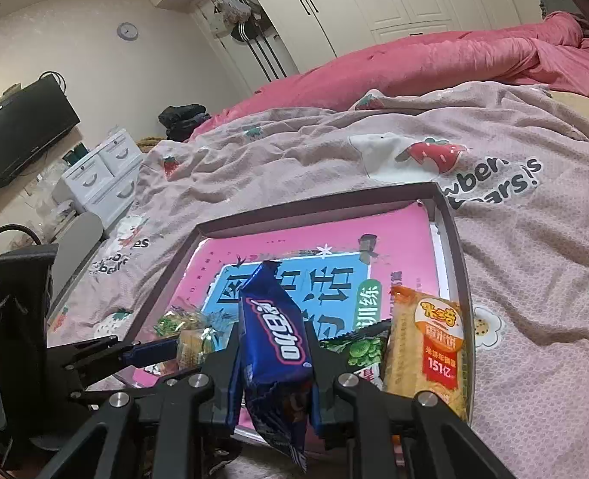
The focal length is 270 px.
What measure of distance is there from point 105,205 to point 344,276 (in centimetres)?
146.8

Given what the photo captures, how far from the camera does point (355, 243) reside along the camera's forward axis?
0.244m

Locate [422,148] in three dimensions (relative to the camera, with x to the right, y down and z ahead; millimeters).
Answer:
(147, -105, 263)

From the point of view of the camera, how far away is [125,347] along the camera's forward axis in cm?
16.1

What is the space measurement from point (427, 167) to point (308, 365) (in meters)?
0.266

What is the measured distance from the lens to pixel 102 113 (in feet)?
4.668

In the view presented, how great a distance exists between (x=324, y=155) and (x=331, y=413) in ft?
1.164

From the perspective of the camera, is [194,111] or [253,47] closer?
[194,111]

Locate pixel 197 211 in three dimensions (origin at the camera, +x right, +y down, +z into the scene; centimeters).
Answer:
(-16.8, -5.2, 44.0)

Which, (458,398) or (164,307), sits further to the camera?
(164,307)

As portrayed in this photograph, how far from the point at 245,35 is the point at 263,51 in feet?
1.021

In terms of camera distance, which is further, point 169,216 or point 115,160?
point 115,160

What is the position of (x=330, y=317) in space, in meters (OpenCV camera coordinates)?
(0.028, 0.059, 0.195)

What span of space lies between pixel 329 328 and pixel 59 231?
149.8cm

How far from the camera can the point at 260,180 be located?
1.346 feet

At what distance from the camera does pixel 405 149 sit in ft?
0.932

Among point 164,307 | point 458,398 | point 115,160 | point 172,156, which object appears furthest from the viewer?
point 115,160

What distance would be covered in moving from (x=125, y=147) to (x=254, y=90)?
7.346 ft

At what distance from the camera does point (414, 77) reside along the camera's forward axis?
18.76 inches

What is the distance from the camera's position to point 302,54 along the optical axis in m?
2.067

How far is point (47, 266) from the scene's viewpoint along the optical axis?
10.8 centimetres

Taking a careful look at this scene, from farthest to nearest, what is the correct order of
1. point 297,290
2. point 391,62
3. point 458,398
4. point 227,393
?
1. point 391,62
2. point 297,290
3. point 458,398
4. point 227,393

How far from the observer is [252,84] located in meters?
2.952
